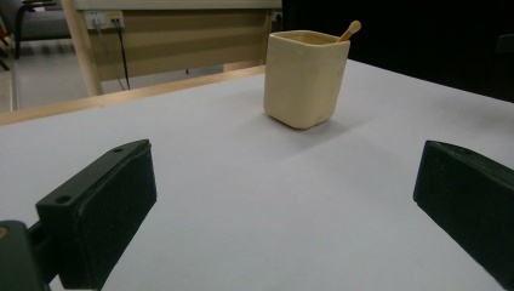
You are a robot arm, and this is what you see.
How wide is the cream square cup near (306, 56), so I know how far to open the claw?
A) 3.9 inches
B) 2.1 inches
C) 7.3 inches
A
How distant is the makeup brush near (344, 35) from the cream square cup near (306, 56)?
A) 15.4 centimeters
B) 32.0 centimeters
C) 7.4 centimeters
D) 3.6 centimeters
C
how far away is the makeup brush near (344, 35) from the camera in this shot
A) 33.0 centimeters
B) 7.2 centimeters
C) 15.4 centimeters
A
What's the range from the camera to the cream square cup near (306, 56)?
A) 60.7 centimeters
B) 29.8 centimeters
B
